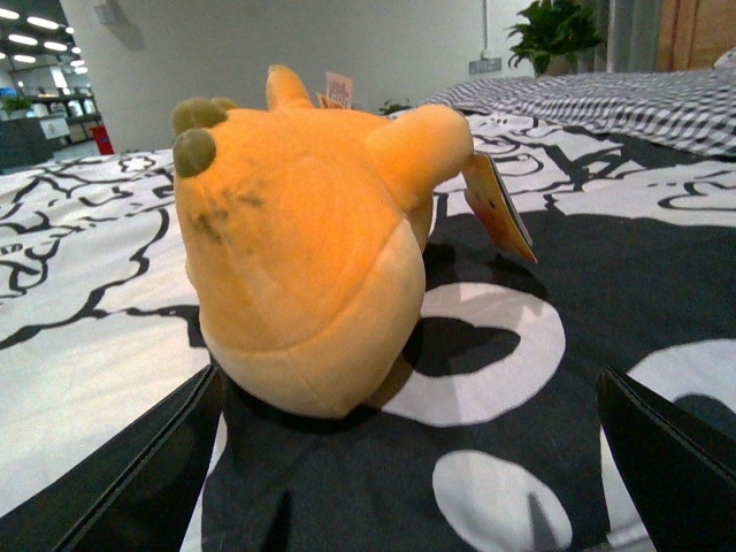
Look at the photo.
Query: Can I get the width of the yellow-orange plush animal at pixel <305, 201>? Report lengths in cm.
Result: 9.3 cm
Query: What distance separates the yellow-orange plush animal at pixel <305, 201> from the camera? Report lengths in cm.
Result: 15.9 cm
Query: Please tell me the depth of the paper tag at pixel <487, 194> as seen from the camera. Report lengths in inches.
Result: 10.6 in
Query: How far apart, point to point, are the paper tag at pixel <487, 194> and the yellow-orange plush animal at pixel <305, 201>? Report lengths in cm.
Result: 14.4 cm
